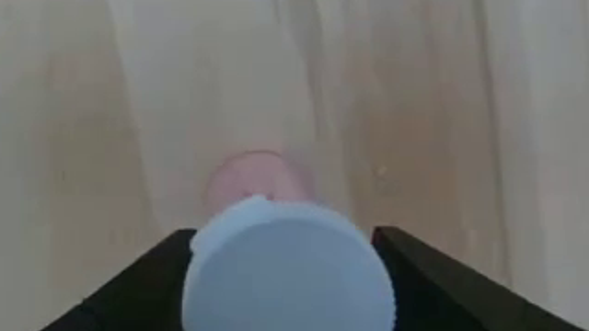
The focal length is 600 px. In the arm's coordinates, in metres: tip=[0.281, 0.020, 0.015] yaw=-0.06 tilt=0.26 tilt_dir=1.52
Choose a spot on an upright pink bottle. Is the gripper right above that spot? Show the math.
Upright pink bottle: at (256, 177)
Where the gripper would land: (288, 252)
Error right in the picture: about -0.006 m
Error up in the picture: about 0.011 m
Picture right, in the arm's axes = (cos(yaw), sin(yaw)) = (cos(-0.06), sin(-0.06)) = (0.998, -0.060)
Picture up, in the arm's axes = (-sin(yaw), cos(yaw)) = (0.060, 0.998)
Move = error right * picture right + error up * picture up = -0.006 * (0.998, -0.060) + 0.011 * (0.060, 0.998) = (-0.005, 0.011) m
New position = tip + move = (0.281, 0.020) + (-0.005, 0.011) = (0.276, 0.031) m
Distance to move = sqrt((-0.005)^2 + 0.011^2) = 0.012 m
Lined up (within 0.02 m)? 0.012 < 0.02, so yes
